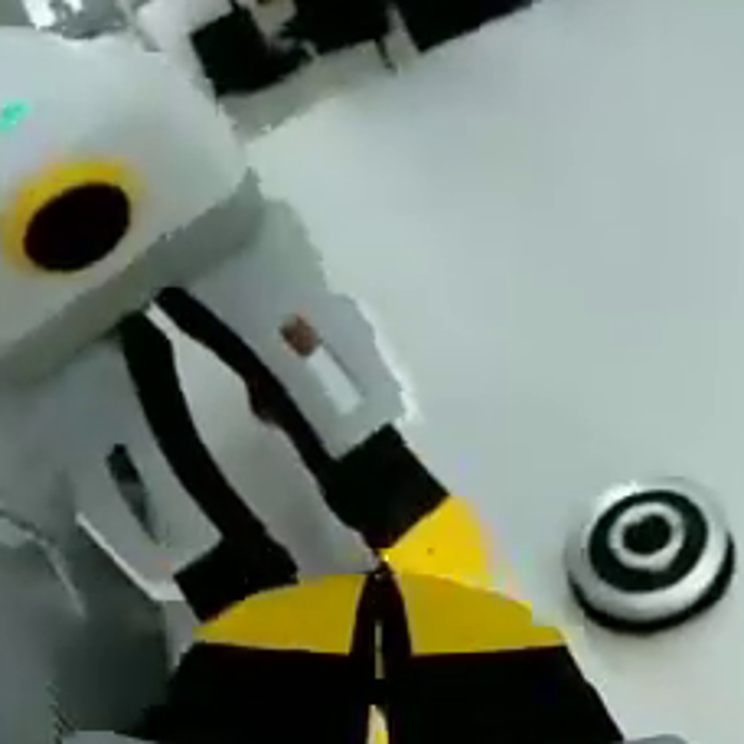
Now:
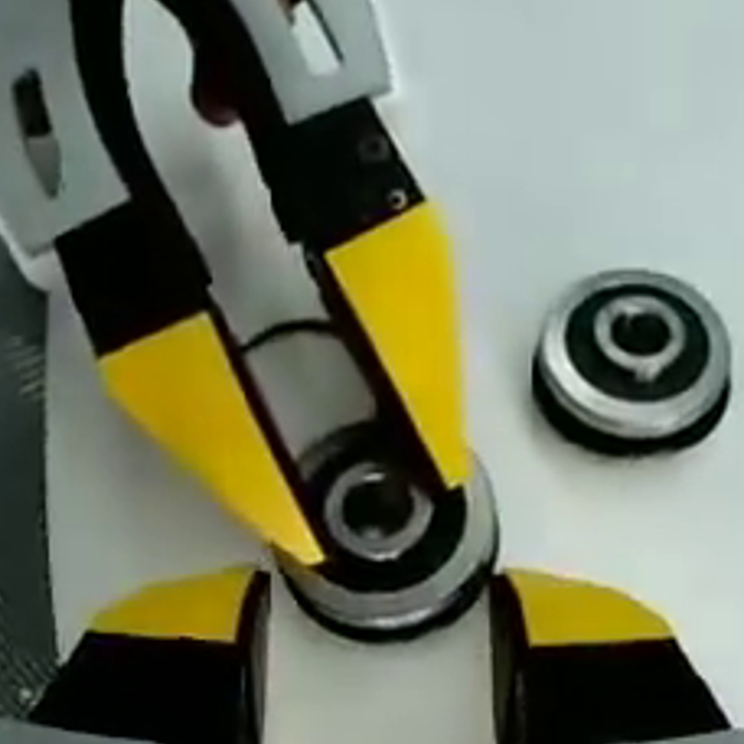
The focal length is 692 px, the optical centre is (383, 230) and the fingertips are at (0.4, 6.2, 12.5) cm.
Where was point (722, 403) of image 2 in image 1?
[729, 567]
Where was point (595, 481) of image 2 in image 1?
[633, 657]
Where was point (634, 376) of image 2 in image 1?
[649, 570]
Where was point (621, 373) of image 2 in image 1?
[637, 571]
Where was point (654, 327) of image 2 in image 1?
[658, 528]
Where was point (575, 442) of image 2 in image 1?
[612, 629]
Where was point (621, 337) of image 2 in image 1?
[632, 544]
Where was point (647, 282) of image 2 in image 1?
[649, 488]
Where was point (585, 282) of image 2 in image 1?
[597, 502]
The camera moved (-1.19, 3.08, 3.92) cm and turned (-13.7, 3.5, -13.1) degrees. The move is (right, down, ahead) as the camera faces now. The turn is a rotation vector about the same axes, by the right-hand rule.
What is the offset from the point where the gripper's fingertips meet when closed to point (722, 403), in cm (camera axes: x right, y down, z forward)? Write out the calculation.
In image 1: (729, 567)
Lens distortion: large, but it mostly cancels out here
Corrected for the turn = (729, 567) rotated by (13.7, -3.5, 13.1) degrees = (593, 432)
Disparity in x = 593 - 722 = -129 px
Pixels from centre = 593 - 383 = 210 px
Depth = (focal length * move right - pixels from centre * move ahead) / disparity = (692 * (-1.19) - 210 * 3.92) / (-129) = (-823.48 - 823.2) / (-129) = -1646.68 / (-129) = 12.8 cm
Right of the camera ≈ 7.0 cm
Down from the camera ≈ 3.6 cm
From the fingertips = (right, down, depth) - fingertips = (7.0, 3.6, 12.8) - (0.4, 6.2, 12.5) = (6.6, -2.6, 0.3) cm
Between the fingers? no
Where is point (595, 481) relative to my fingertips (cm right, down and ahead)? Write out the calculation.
In image 1: (633, 657)
Lens distortion: too large to triangulate
Depth ≈ 13.5 cm
Right of the camera ≈ 4.5 cm
Down from the camera ≈ 5.3 cm
From the fingertips = (right, down, depth) - fingertips = (4.5, 5.3, 13.5) - (0.4, 6.2, 12.5) = (4.1, -0.9, 1.0) cm
Between the fingers? maybe
